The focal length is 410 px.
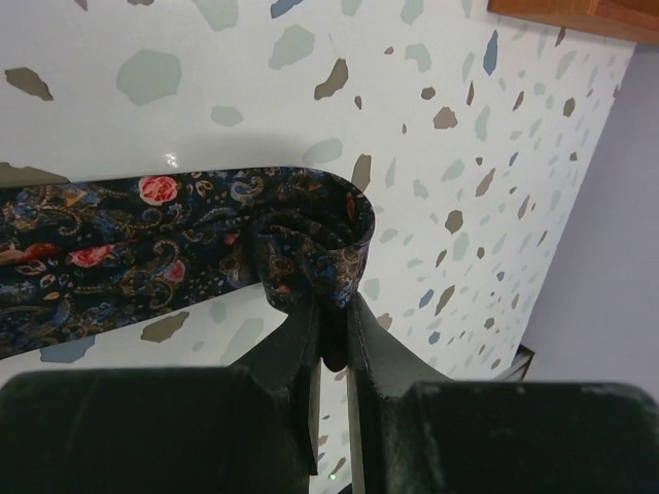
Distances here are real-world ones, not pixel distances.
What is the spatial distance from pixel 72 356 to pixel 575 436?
0.522 feet

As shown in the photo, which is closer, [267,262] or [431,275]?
[267,262]

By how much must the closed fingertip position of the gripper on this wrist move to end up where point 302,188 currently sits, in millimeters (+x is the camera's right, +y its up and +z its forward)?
(-13, 44, 13)

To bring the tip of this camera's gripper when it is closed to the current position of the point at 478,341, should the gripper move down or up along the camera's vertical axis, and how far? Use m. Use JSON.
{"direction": "down", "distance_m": 0.066}

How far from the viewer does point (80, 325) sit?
0.420 ft

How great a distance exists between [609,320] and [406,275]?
30.7 cm

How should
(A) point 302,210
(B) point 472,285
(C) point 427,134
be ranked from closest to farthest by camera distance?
(A) point 302,210
(C) point 427,134
(B) point 472,285

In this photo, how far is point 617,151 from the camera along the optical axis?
381 mm

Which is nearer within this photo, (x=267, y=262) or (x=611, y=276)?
(x=267, y=262)

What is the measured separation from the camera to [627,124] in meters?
0.372

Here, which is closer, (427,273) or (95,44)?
(95,44)

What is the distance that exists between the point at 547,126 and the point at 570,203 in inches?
5.07

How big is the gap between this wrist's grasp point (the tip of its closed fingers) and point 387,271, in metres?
0.097

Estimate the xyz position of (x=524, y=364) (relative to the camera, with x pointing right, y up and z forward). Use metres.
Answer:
(0.239, -0.143, 0.515)

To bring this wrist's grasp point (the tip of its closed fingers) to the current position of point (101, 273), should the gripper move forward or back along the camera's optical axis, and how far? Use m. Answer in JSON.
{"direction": "back", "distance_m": 0.024}

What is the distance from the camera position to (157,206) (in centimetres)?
13.4

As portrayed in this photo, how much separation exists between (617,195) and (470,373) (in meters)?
0.227

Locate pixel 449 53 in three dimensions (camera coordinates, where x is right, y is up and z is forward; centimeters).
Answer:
(5.5, 9.8, 19.7)

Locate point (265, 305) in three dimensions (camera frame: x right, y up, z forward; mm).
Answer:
(-34, -24, 190)

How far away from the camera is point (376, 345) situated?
93 millimetres

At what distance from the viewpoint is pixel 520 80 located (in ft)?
0.808

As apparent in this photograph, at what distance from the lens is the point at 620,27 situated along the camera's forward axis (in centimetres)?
21.2

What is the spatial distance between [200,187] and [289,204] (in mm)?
36

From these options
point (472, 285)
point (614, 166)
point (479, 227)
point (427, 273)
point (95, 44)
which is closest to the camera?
point (95, 44)

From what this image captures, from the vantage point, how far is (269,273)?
15.2 cm

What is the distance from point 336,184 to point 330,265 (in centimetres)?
4.9

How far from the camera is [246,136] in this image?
14.8 cm
